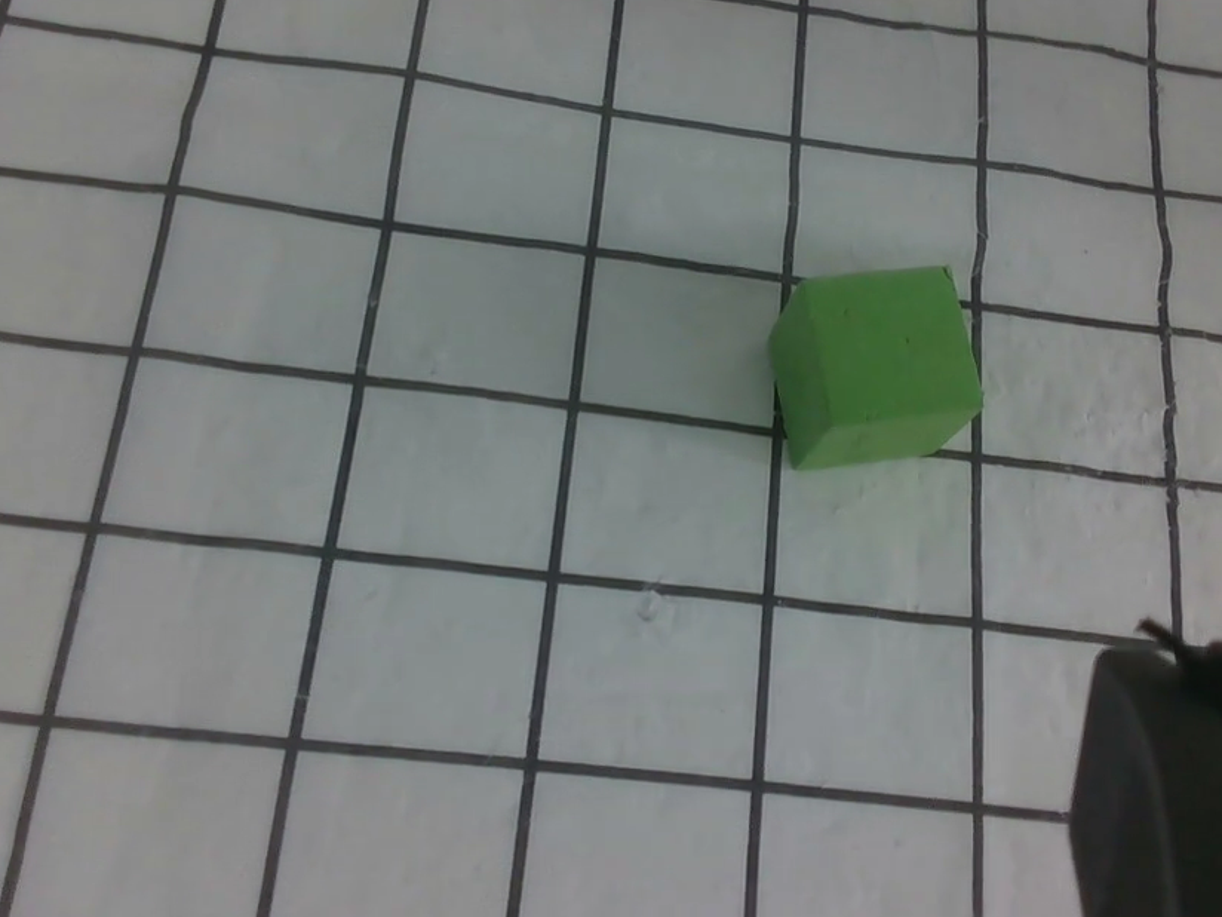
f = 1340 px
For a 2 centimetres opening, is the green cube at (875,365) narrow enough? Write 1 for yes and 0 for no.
0
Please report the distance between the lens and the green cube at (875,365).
0.281 metres
